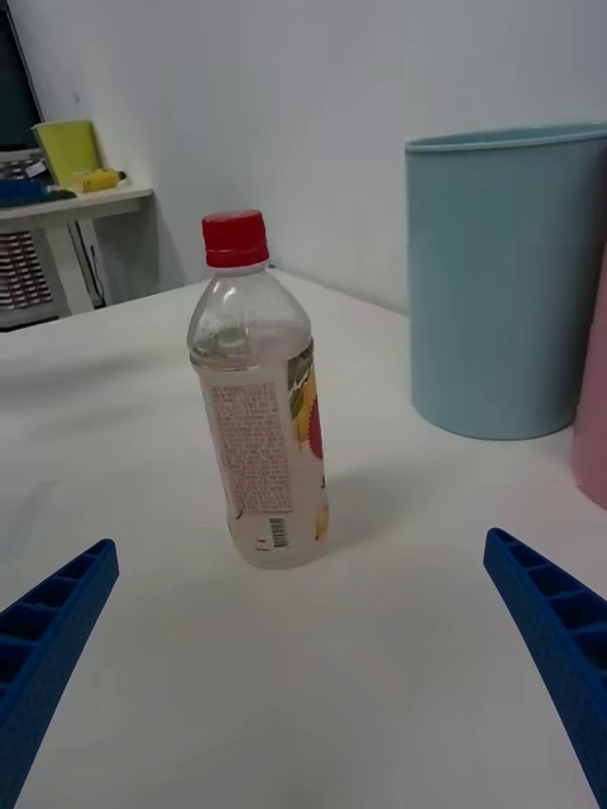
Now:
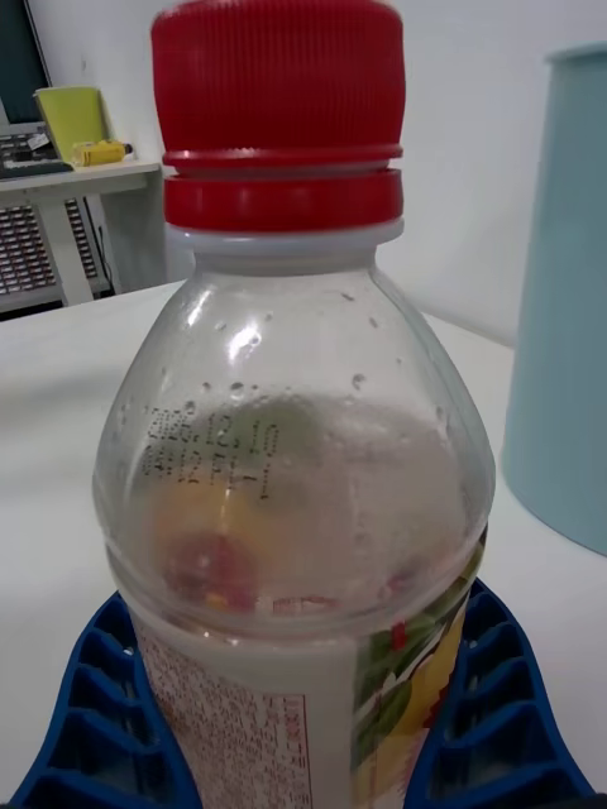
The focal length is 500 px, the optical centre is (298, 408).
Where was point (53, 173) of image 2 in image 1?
[59, 200]
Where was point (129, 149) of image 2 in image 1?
[123, 176]
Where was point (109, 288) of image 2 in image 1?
[101, 302]
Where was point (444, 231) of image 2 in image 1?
[384, 243]
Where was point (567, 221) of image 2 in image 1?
[420, 237]
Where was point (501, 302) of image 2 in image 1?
hidden
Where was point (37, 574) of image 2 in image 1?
[111, 469]
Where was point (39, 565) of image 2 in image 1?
[111, 465]
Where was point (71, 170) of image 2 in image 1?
[74, 196]
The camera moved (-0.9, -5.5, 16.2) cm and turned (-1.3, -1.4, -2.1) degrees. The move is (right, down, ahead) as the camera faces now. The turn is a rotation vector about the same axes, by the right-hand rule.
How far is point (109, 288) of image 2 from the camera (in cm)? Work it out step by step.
In image 1: (101, 302)
Lens distortion: small
With the camera's turn undone = (101, 302) rotated by (1.3, 1.4, 2.1) degrees = (118, 284)
Shift in x = 118 - 109 = 9 px, too small to triangulate
Depth by eye: about 308.3 cm
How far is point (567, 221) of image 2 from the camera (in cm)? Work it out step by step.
In image 1: (420, 237)
Lens distortion: small
With the camera's turn undone = (420, 237) rotated by (1.3, 1.4, 2.1) degrees = (441, 228)
Shift in x = 441 - 567 = -126 px
Pixels from centre = 441 - 298 = 143 px
Depth = (focal length * move right - pixels from centre * move ahead) / shift = (500 * (-0.9) - 143 * 16.2) / (-126) = (-450 - 2316.6) / (-126) = -2766.6 / (-126) = 22.0 cm
